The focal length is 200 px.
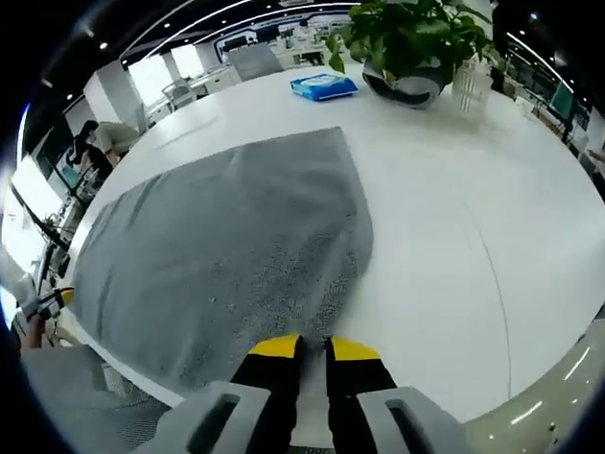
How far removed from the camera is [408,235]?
15.8cm

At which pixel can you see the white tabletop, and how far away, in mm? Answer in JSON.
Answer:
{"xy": [456, 217], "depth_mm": 157}

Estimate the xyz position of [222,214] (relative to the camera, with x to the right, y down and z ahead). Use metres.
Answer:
(-0.091, -0.015, 0.219)

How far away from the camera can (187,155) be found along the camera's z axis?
14.31 inches

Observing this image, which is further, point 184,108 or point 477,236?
point 184,108

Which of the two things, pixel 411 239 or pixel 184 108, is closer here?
pixel 411 239

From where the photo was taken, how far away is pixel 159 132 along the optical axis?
0.67m

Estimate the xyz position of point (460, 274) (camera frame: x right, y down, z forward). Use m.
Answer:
(0.130, 0.037, 0.126)

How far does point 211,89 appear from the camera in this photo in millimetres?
2081

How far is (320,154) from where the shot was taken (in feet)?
0.83

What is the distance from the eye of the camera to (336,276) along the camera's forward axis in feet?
0.48

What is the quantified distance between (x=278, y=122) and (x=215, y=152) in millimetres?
131

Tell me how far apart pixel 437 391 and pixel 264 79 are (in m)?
1.09

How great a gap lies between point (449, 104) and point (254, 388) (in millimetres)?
599

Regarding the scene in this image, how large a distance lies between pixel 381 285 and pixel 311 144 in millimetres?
214

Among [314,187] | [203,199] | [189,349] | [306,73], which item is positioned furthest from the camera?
[306,73]

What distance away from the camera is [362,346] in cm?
8.5

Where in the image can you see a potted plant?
(407,35)

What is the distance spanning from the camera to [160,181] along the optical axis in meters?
0.33
